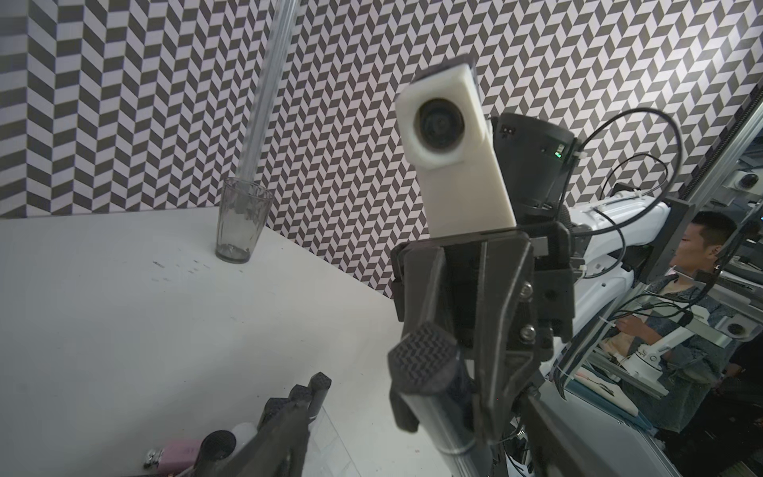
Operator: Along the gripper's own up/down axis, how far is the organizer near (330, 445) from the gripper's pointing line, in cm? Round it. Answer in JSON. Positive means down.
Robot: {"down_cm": 24}
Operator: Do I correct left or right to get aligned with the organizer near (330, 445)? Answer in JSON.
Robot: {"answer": "left"}
